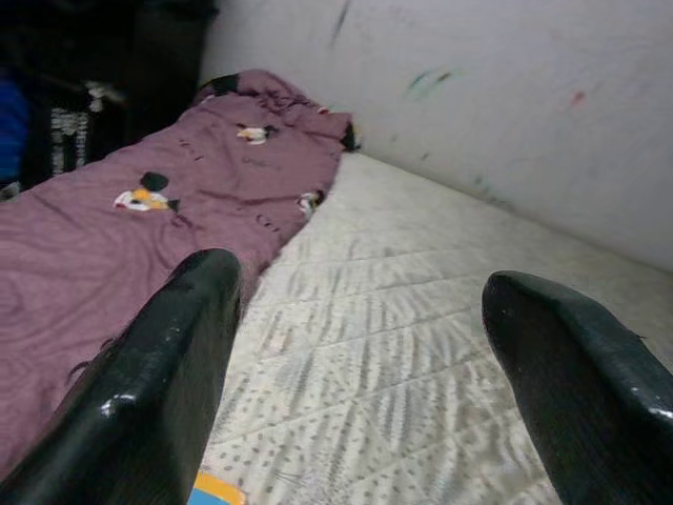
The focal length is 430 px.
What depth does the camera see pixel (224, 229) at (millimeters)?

roughly 734 millimeters

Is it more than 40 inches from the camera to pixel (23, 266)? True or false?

false

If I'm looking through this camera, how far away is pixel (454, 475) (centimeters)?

roughly 52 centimeters

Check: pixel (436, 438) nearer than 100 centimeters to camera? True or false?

true

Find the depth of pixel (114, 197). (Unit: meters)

roughly 0.74 meters

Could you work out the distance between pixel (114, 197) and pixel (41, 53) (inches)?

roughly 24 inches

